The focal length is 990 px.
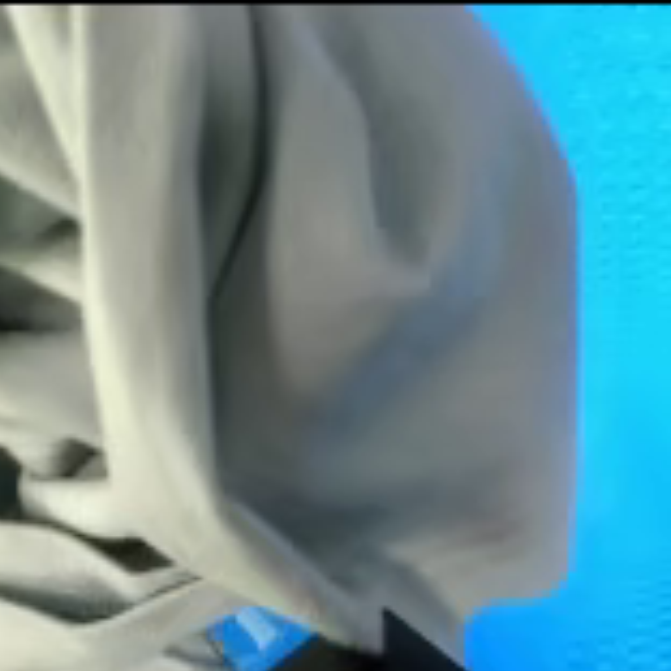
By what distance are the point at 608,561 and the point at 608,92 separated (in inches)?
3.42

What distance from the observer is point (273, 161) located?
138 mm

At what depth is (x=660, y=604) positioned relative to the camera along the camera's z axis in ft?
0.620

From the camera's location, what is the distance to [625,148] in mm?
167

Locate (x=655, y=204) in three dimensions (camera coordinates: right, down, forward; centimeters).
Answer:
(5.3, -2.1, 16.8)

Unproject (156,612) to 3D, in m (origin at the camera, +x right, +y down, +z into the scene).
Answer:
(-0.032, 0.049, 0.172)

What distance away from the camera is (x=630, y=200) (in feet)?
0.555

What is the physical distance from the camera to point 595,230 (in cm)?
17.2

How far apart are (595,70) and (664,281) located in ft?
0.120

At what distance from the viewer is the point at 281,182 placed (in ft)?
0.454

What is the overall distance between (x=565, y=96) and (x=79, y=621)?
125 mm

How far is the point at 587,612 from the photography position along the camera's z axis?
194 millimetres

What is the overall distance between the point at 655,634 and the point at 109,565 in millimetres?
106

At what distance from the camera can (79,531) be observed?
17.3 centimetres

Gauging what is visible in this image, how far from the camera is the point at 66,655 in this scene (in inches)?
7.08

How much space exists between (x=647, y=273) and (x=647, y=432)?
0.029 meters

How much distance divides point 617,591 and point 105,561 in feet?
0.323

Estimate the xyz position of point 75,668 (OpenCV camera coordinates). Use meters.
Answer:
(-0.050, 0.064, 0.183)
